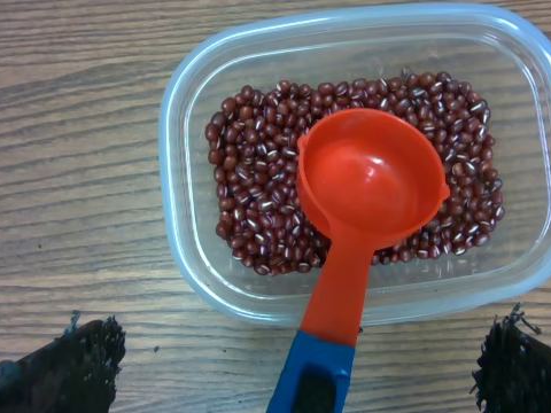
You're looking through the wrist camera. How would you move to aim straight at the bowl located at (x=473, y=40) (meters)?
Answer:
Shift it 0.068 m right and 0.069 m up.
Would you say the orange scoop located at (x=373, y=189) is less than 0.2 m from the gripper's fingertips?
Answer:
Yes
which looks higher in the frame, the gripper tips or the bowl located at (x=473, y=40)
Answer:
The bowl located at (x=473, y=40) is higher in the frame.
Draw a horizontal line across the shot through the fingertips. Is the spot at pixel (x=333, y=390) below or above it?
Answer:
In the shot, the spot at pixel (x=333, y=390) is below the fingertips.
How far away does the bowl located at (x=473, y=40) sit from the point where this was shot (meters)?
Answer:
That's 0.150 m.
